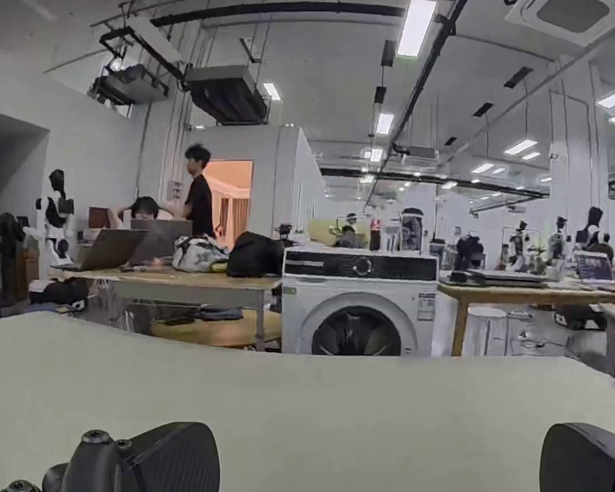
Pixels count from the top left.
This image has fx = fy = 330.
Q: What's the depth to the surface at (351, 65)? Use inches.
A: 275.6
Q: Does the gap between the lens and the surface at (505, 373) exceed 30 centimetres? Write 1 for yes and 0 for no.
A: 1
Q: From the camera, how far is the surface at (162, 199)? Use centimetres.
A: 579.1
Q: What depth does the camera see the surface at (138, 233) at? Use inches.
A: 54.8
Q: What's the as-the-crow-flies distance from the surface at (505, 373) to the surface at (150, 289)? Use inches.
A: 53.3
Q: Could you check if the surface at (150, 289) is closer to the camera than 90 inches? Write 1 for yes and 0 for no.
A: 1
